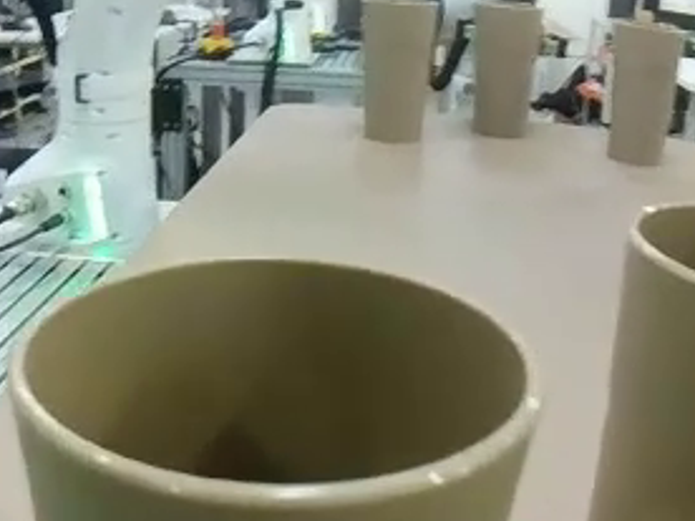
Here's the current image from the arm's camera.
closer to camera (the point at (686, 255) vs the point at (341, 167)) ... the point at (686, 255)
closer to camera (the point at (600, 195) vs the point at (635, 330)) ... the point at (635, 330)
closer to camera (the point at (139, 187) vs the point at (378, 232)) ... the point at (378, 232)
